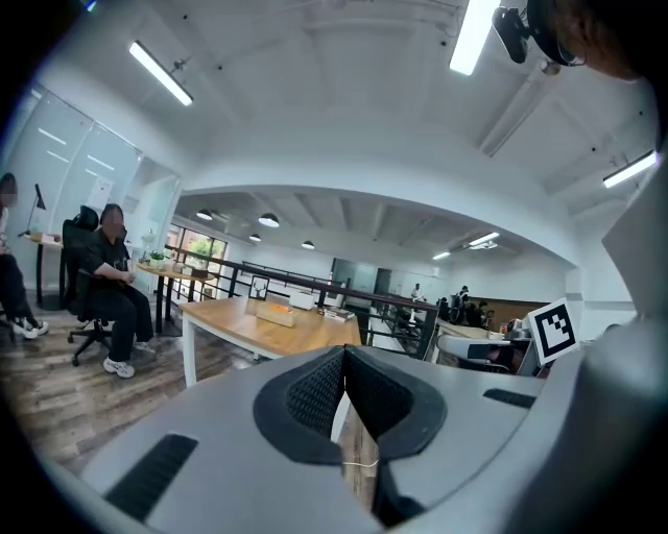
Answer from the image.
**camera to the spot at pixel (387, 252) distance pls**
259 inches.

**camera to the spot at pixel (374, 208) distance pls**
191 inches.

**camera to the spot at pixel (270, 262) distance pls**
274 inches.

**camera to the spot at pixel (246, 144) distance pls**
86 inches.

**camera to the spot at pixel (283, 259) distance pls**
273 inches.

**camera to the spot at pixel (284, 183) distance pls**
76 inches.

